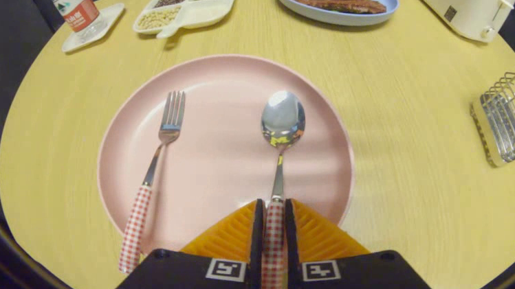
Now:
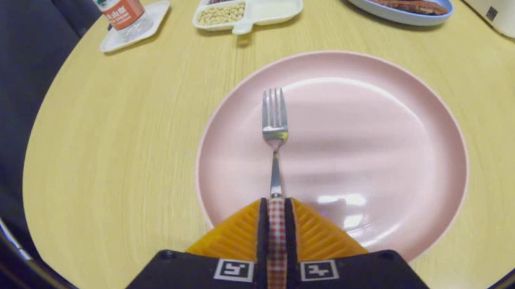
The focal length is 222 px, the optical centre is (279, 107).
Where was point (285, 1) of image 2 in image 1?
[217, 4]
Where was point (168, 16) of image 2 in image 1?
[120, 18]
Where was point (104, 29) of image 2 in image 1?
[68, 30]
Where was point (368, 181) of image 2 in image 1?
[244, 183]
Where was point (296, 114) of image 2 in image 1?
[189, 115]
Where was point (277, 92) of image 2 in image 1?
[177, 93]
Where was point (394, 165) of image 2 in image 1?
[275, 170]
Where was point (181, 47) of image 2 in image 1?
[122, 48]
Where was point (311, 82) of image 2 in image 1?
[210, 84]
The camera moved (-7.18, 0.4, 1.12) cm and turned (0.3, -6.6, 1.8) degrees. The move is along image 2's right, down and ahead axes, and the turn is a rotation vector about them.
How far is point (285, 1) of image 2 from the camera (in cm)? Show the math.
Match in image 1: (217, 4)
Lens distortion: too large to triangulate
Depth ≈ 28.2 cm
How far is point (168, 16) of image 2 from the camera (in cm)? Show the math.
Match in image 1: (120, 18)
Lens distortion: too large to triangulate
Depth ≈ 33.2 cm
